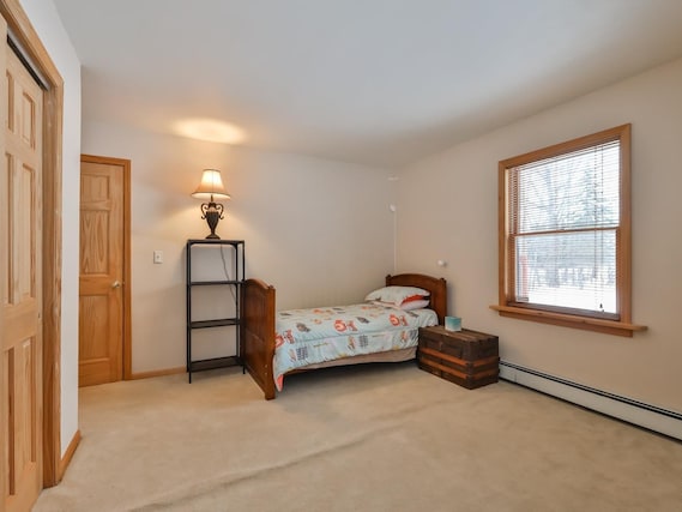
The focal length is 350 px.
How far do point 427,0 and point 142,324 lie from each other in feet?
11.3

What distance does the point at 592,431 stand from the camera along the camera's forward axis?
2.32 metres

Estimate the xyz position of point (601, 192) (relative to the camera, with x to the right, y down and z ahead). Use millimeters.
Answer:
(1962, -479, 2631)

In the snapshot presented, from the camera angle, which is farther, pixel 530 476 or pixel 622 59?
pixel 622 59

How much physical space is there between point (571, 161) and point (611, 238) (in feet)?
2.31

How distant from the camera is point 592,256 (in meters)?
2.68

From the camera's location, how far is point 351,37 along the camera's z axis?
2.01 metres

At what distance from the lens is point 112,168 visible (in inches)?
130

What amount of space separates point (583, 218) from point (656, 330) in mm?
914

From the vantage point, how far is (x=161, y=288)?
3496mm

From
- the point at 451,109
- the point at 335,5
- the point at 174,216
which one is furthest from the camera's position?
the point at 174,216

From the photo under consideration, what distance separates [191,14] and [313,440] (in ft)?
8.26

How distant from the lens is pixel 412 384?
10.6 feet

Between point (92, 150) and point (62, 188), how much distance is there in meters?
1.66

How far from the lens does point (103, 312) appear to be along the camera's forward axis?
3257 millimetres

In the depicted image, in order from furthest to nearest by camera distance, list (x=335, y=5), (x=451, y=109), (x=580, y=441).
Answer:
(x=451, y=109) → (x=580, y=441) → (x=335, y=5)

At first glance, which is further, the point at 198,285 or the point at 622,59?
the point at 198,285

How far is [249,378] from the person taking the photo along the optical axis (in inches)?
133

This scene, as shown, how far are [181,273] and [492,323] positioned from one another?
10.3 ft

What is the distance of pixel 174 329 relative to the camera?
3.54 meters

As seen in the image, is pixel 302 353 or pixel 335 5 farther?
pixel 302 353

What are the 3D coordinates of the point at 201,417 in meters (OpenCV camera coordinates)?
(-1.00, 1.17, 2.55)

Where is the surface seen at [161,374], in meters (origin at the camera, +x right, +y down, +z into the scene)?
(-1.76, 1.16, 3.46)
